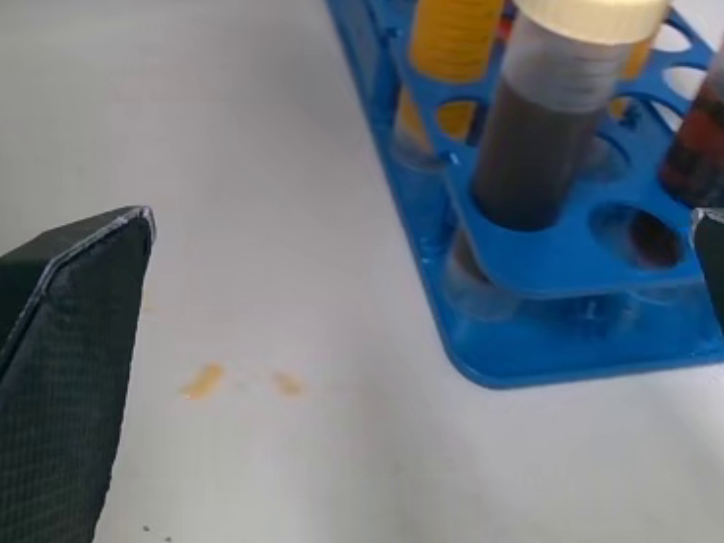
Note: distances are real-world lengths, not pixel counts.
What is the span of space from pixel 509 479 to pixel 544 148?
3.49 inches

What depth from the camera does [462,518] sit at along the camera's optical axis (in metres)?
0.203

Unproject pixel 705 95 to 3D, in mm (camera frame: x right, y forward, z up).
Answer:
(98, 217, 50)

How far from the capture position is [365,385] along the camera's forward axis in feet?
0.741

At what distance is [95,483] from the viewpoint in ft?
0.263

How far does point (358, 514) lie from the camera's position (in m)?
0.200

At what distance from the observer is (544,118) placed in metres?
0.191

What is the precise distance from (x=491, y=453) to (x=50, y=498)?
163mm

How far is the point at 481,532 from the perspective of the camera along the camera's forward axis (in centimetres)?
20.1

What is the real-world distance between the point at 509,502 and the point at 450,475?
1.6 centimetres

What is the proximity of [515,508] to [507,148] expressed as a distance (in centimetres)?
9.4

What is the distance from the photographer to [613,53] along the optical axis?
17.6 cm

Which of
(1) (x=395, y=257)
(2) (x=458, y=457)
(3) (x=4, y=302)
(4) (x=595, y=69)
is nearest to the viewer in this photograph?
(3) (x=4, y=302)

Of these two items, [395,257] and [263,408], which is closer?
[263,408]

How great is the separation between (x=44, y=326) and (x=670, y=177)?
20.7 centimetres

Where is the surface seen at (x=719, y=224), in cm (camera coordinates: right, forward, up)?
(4.3, 9.4, 0.6)

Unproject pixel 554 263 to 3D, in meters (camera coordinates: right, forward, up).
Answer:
(0.052, 0.211, 0.002)

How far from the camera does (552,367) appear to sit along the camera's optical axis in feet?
0.768

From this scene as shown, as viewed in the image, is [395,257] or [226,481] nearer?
[226,481]

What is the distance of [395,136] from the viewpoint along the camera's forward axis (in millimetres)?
285

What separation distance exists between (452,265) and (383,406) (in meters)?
0.049

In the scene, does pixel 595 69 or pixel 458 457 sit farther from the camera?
pixel 458 457

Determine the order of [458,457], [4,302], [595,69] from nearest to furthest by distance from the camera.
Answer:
[4,302] < [595,69] < [458,457]
